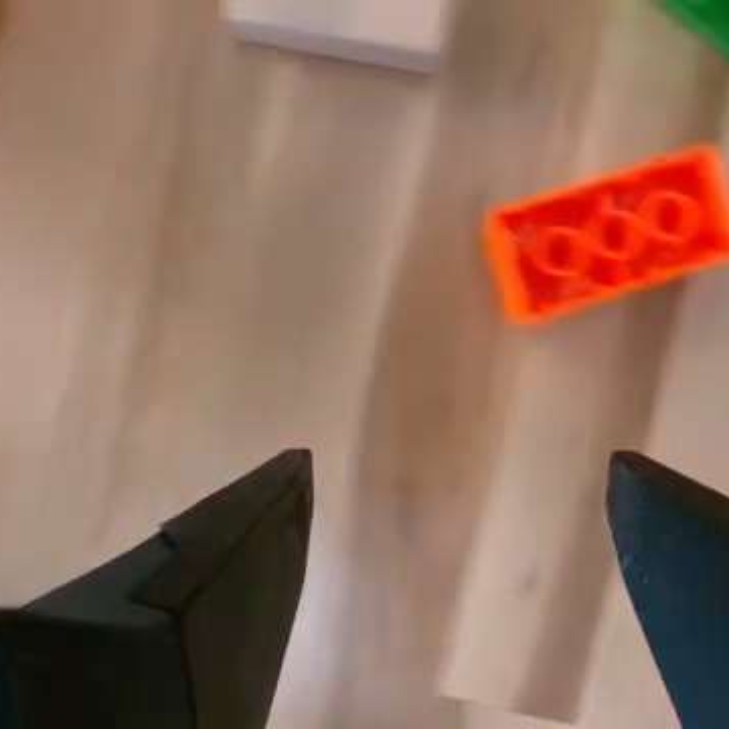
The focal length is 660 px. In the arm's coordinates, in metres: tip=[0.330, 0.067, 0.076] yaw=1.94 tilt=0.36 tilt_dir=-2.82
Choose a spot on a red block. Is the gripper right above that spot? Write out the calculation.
Red block: at (620, 227)
Where the gripper would land: (442, 438)
Error right in the picture ≈ 0.050 m
Error up in the picture ≈ 0.059 m
Picture right, in the arm's axes = (cos(yaw), sin(yaw)) = (cos(1.94), sin(1.94)) = (-0.361, 0.933)
Picture up, in the arm's axes = (-sin(yaw), cos(yaw)) = (-0.933, -0.361)
Move = error right × picture right + error up × picture up = 0.050 × (-0.361, 0.933) + 0.059 × (-0.933, -0.361) = (-0.073, 0.025) m
Target = tip + move = (0.330, 0.067) + (-0.073, 0.025) = (0.257, 0.092) m
Distance to move = √((-0.073)² + 0.025²) = 0.077 m
Lined up (within 0.02 m)? 0.077 ≥ 0.02, so no
